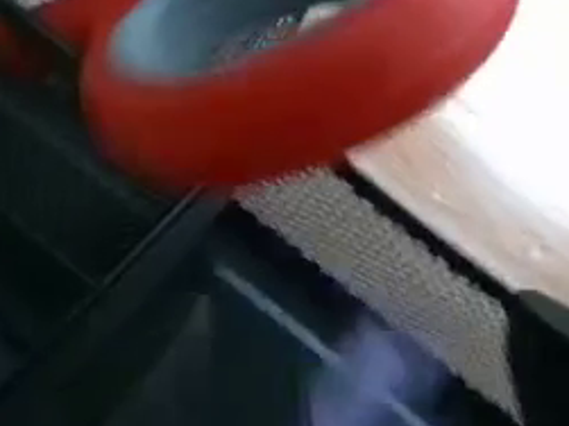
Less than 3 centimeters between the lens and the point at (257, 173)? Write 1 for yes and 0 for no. 0
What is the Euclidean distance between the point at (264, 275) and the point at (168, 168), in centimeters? 13.6 centimeters
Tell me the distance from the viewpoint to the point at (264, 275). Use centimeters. 19.8 centimeters
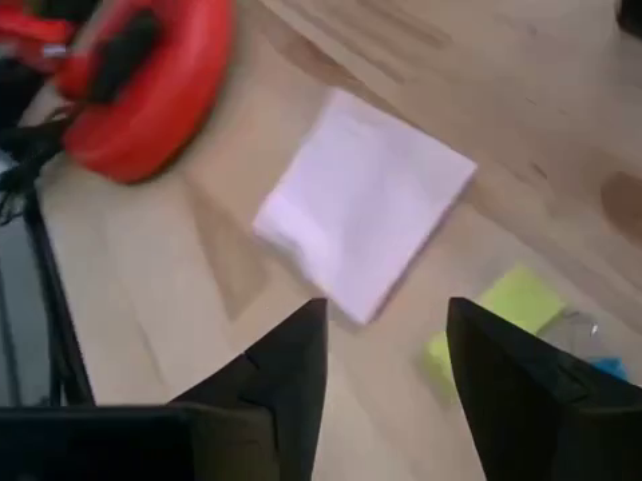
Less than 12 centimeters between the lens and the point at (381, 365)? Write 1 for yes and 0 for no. 0
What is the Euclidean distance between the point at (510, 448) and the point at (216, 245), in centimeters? 18.6 centimeters
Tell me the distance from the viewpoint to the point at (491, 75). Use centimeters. 16.8 centimeters
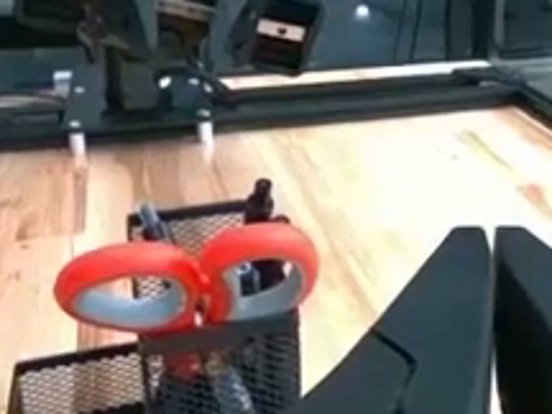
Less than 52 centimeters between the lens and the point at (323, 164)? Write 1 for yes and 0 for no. 0
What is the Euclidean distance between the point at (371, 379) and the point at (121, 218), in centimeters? 55.9 centimeters
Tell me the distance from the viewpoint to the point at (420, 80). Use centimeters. 85.5 centimeters
